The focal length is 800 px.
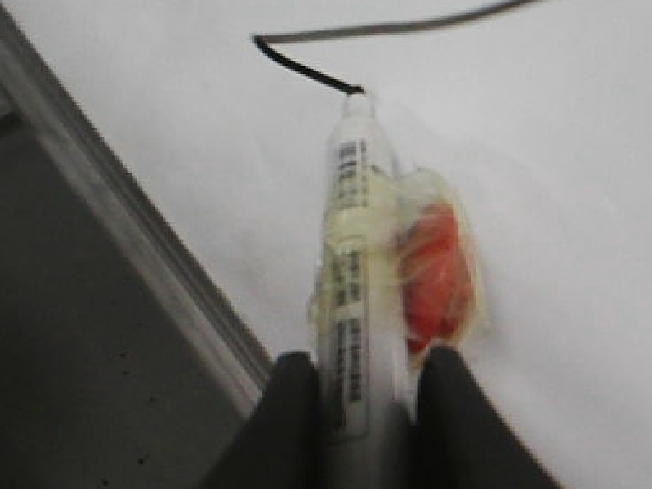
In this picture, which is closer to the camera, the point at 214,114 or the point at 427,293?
the point at 427,293

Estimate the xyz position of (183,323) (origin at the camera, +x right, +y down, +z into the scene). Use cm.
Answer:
(-4.1, 2.2, 23.7)

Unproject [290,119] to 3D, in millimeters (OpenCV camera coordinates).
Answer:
(-9, -32, 208)

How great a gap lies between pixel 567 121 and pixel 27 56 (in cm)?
18.5

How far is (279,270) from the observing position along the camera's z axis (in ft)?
0.711

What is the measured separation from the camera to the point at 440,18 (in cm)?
18.0

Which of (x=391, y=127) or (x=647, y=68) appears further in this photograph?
(x=391, y=127)

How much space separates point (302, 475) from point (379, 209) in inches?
2.95

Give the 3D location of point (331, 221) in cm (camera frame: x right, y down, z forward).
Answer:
(0.1, -0.4, 15.1)

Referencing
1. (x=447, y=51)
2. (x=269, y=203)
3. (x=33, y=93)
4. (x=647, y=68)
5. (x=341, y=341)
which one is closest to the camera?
(x=341, y=341)

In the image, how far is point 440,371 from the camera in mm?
106

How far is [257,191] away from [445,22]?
0.229 feet

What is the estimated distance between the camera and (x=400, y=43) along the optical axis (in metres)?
0.186

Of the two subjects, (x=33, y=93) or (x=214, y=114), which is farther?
(x=33, y=93)

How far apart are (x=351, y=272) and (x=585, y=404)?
0.227ft

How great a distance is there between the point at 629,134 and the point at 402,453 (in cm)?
9.1

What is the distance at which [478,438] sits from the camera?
89 mm

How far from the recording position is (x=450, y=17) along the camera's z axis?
178 millimetres

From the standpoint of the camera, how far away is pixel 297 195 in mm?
210

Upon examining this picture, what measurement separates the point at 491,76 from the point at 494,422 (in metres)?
0.101

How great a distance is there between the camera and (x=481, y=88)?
176mm

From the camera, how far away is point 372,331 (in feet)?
0.406

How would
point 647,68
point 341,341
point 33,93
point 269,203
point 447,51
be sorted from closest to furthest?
1. point 341,341
2. point 647,68
3. point 447,51
4. point 269,203
5. point 33,93
